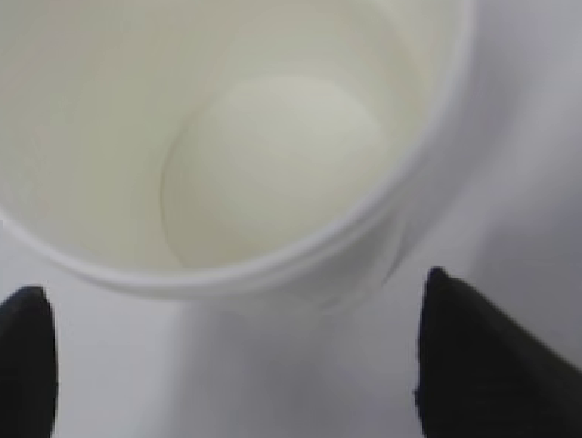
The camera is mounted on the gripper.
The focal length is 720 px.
**Question:** How far does the point at x=192, y=413 lie from the point of view of this shot?
**Answer:** 6.8 in

**Question:** is the point at x=514, y=311 further away than 5 in from cam
Yes or no?
**Answer:** Yes

**Question:** how far away is the point at x=303, y=354 from the camera in this shot
**Answer:** 6.8 in

**Question:** Compute the depth of the point at x=370, y=125 in camera coordinates.
**Answer:** 7.4 in

**Question:** distance camera the point at x=293, y=49
**Answer:** 7.6 in

**Question:** Give me the range from the camera to the point at x=458, y=5.
**Answer:** 7.4 in

**Question:** how far between the point at x=460, y=315 and the point at x=370, y=125
**Answer:** 3.5 in

**Question:** How far off is the point at x=460, y=315 from whoever took this picture?
**Answer:** 4.3 in

